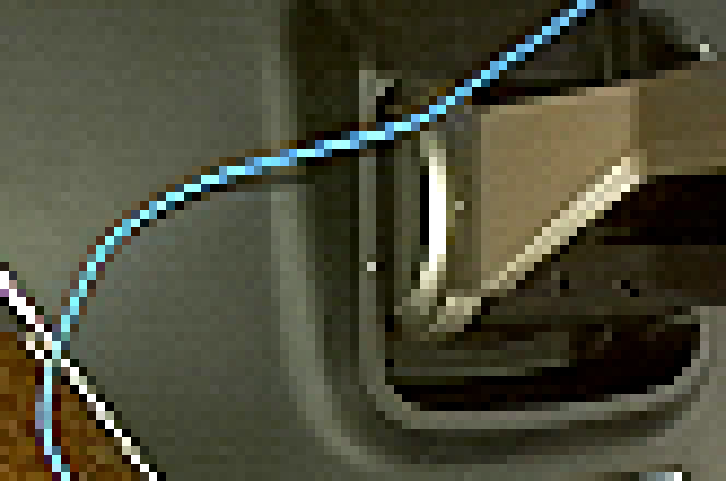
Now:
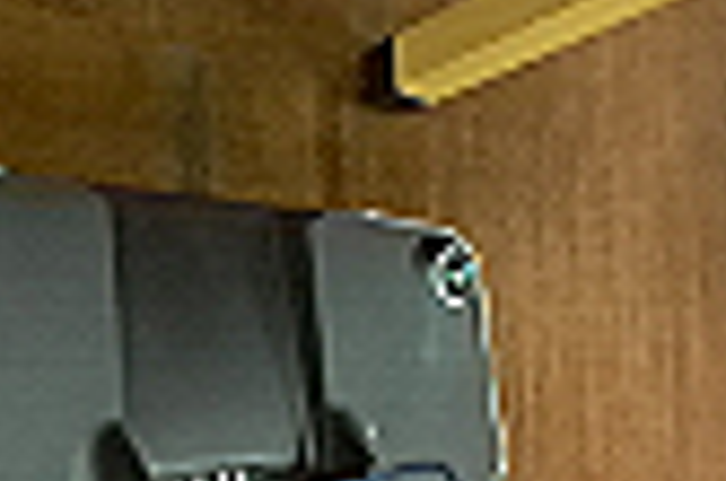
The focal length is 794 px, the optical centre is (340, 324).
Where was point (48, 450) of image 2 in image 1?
[232, 9]
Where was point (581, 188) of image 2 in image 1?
out of view
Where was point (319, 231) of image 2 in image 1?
out of view
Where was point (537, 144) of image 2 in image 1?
out of view
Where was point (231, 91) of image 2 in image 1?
out of view
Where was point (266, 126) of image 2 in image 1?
out of view
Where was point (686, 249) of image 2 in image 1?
out of view
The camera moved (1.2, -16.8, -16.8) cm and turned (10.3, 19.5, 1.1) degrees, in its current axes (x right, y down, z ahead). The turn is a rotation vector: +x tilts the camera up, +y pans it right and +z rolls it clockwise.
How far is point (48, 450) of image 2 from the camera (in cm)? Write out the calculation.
Match in image 1: (232, 9)
Lens distortion: small
Corrected for the turn = (232, 9) rotated by (-10.3, -19.5, -1.1) degrees = (-60, 146)
Parallax in y = 146 - 450 = -304 px
Pixels from centre = 146 - 324 = -178 px
Depth = (focal length · move down - pixels from centre · move ahead) / parallax = (794 · (-16.8) - (-178) · (-16.8)) / (-304) = (-13339.2 - 2990.4) / (-304) = -16329.6 / (-304) = 53.7 cm
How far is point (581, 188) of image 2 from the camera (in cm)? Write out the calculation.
Match in image 1: out of view, so can't triangulate
Depth by eye ≈ 145.4 cm
